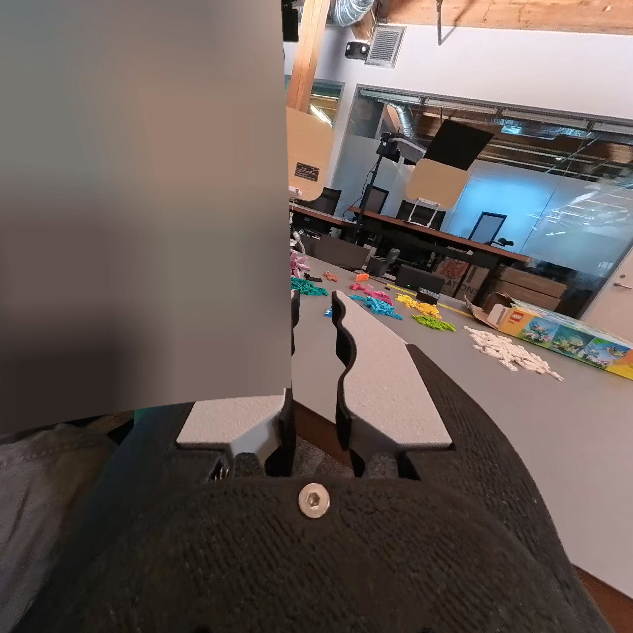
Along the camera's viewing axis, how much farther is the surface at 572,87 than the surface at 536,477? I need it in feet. In this image, the surface at 572,87 is behind the surface at 536,477 by roughly 8.6 ft.
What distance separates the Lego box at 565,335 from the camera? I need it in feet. Seen from the camera, the Lego box at 565,335 lies at a depth of 1.9 ft.
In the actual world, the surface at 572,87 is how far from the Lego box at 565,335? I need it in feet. Going straight from the surface at 572,87 to the Lego box at 565,335 covers 13.2 ft.
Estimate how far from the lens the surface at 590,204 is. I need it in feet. The depth of the surface at 590,204 is 10.1 ft.
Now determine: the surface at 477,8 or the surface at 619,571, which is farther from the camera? When the surface at 477,8 and the surface at 619,571 are compared by camera distance, the farther is the surface at 477,8.
